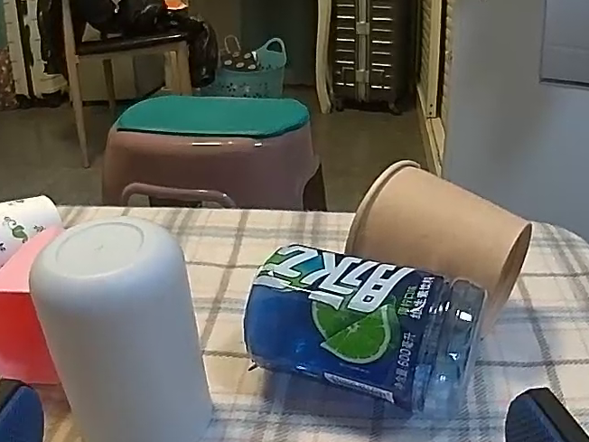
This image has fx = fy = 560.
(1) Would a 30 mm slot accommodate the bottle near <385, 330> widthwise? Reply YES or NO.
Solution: NO
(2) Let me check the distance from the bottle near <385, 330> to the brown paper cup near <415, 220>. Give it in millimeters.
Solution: Approximately 84 mm.
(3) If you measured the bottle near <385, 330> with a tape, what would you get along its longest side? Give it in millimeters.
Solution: That's around 109 mm.
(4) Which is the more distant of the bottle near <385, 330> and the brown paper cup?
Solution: The brown paper cup is further away.
